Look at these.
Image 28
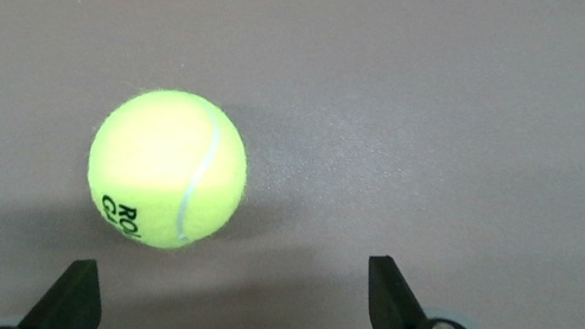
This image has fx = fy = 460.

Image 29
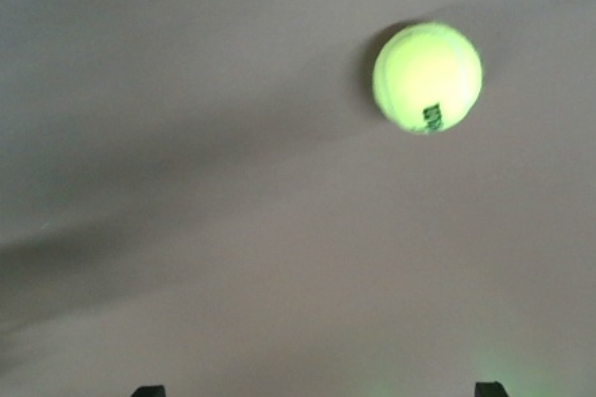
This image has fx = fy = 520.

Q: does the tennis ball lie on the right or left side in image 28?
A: left
